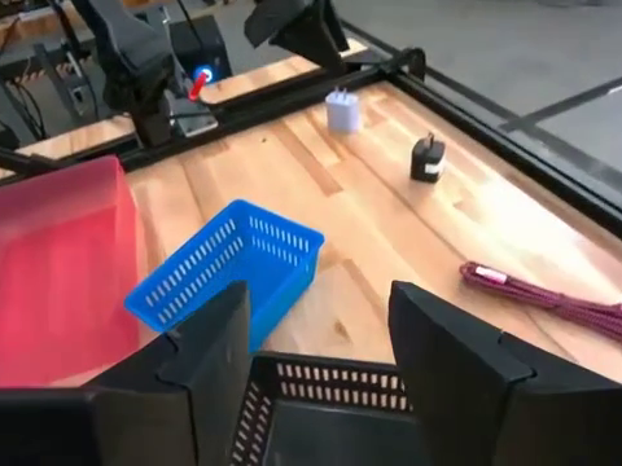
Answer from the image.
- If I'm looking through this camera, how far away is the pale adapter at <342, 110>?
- Looks like 57.4 cm.
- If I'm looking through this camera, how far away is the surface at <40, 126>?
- Looks like 148.7 cm.
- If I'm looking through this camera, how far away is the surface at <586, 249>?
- Looks like 40.8 cm.
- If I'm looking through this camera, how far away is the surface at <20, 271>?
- Looks like 47.5 cm.
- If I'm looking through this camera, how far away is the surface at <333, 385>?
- Looks like 30.3 cm.
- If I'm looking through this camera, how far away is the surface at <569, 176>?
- Looks like 45.4 cm.
